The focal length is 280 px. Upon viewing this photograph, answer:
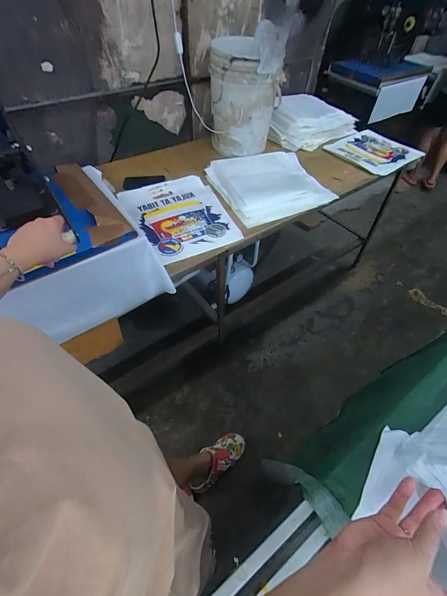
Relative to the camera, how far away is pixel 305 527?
0.408 metres

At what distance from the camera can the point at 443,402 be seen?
0.517 m

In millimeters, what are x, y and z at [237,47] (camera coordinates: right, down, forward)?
(57, -993, 1130)

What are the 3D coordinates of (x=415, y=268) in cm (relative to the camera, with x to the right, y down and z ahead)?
(131.1, -20.3, 194.1)

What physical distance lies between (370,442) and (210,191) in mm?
972

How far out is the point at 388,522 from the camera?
1.028 ft

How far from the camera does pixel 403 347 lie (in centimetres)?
153.1

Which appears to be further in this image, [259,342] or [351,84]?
[351,84]

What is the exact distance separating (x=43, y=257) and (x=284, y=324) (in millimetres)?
1352

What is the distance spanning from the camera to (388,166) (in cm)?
130.6

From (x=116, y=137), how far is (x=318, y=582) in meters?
1.485

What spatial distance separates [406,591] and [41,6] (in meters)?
1.451

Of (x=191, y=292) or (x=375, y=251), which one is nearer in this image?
(x=191, y=292)

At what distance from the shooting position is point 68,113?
1072 mm

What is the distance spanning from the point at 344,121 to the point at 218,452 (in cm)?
172.8

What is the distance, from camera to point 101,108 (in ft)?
3.681

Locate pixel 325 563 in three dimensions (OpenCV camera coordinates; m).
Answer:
(0.097, 0.253, 0.272)

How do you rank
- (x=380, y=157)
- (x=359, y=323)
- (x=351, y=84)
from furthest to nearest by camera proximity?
(x=351, y=84)
(x=359, y=323)
(x=380, y=157)

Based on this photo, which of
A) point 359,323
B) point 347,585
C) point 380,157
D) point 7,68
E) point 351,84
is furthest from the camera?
point 351,84

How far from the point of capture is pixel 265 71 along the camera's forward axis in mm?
1058

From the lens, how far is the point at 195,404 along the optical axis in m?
1.336

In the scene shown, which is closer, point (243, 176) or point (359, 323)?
point (243, 176)

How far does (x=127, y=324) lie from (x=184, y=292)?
0.385 metres
